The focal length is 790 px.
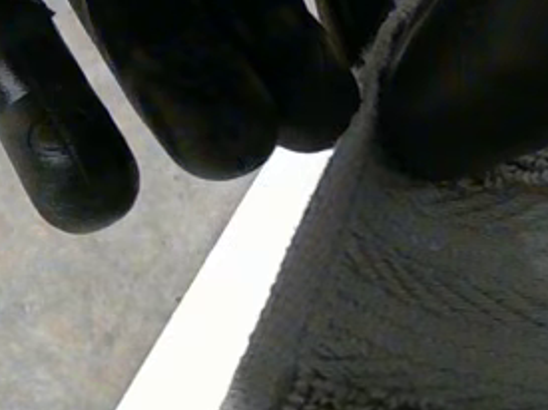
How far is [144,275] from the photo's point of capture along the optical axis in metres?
0.544

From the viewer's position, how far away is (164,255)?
21.62 inches

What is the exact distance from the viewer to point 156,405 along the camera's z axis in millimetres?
479

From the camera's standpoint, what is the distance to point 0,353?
0.506 m

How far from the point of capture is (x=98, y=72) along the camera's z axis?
53.5cm

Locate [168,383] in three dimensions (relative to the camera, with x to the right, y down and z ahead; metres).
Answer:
(-0.065, 0.111, 0.486)

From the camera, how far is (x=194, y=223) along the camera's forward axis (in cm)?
55.8

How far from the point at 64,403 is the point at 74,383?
0.047ft

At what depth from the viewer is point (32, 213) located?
0.515 meters

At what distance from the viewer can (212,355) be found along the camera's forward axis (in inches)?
18.05

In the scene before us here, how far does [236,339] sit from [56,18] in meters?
0.248

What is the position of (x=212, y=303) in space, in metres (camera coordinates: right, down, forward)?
(-0.040, 0.064, 0.505)

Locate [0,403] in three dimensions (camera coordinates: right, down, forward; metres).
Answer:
(-0.175, 0.128, 0.505)

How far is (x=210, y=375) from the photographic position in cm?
44.5
